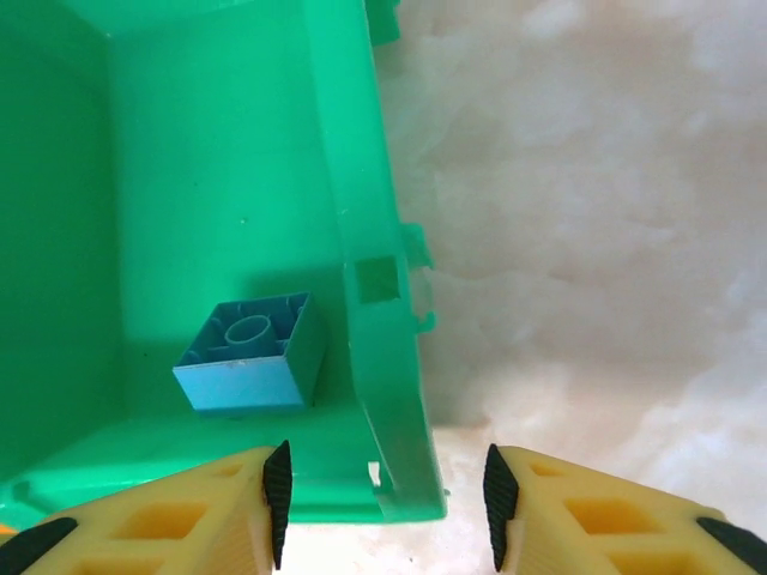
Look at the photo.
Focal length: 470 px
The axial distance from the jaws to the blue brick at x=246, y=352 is 3.8 centimetres.
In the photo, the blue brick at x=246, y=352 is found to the left of the gripper.
